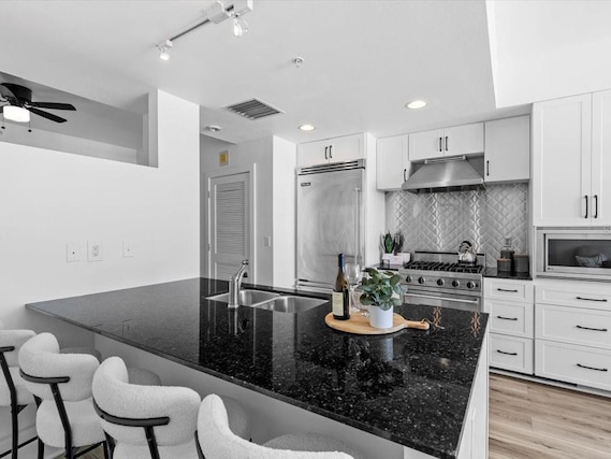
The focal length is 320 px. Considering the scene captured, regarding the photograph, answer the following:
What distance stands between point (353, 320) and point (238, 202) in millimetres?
2849

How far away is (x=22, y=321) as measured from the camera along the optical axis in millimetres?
1816

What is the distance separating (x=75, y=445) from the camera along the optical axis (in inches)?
48.1

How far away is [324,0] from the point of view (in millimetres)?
1471

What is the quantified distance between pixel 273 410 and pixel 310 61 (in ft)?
6.24

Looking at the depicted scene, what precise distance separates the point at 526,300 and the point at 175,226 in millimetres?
2987

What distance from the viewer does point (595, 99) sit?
246 cm

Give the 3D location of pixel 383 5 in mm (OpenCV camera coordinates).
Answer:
(370, -1049, 1507)

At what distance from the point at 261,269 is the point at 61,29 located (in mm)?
2626

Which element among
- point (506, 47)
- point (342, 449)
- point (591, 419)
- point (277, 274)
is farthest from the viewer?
point (277, 274)

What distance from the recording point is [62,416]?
1.17m

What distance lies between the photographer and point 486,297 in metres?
2.84

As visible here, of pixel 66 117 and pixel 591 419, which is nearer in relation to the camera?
pixel 591 419

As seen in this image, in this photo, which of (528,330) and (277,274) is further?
(277,274)

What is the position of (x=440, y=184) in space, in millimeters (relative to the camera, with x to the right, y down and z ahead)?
(1323, -440, 3117)

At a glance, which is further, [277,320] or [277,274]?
[277,274]

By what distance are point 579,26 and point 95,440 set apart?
381 centimetres

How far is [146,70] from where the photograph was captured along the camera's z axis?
2.18 meters

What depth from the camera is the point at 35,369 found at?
1087 mm

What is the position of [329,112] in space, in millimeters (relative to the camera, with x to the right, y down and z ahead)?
(215, -1051, 2894)

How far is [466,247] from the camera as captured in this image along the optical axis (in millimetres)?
3363

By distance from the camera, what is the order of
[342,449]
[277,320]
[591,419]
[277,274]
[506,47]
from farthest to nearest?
[277,274], [506,47], [591,419], [277,320], [342,449]

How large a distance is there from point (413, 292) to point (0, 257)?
10.1 ft
